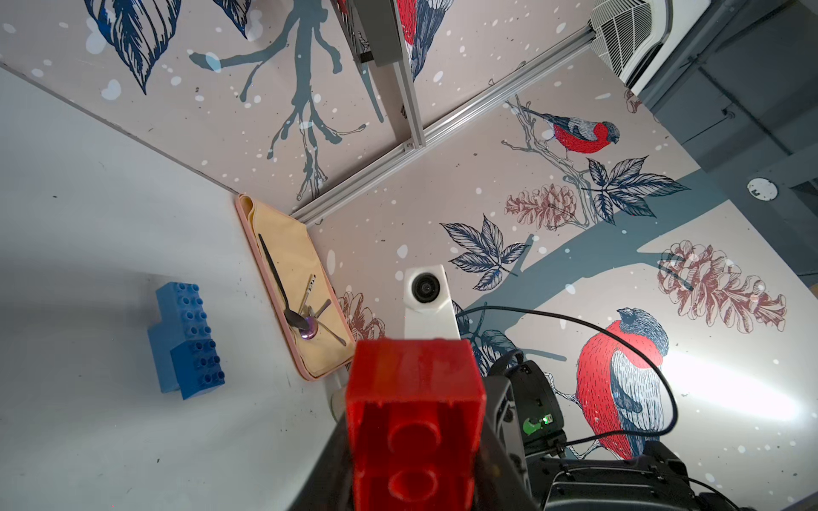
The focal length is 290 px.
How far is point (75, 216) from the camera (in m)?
0.285
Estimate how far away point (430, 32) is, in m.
0.572
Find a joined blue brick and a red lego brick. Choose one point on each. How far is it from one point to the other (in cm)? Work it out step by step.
Joined blue brick: at (185, 359), depth: about 27.9 cm
Red lego brick: at (416, 392), depth: about 6.7 cm
Offset in the image plane: about 22.9 cm
Depth offset = 27.9 - 6.7 = 21.2 cm
Straight-line distance = sqrt(offset in the image plane^2 + depth offset^2) = sqrt(22.9^2 + 21.2^2) = 31.2 cm
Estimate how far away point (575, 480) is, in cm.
27.5
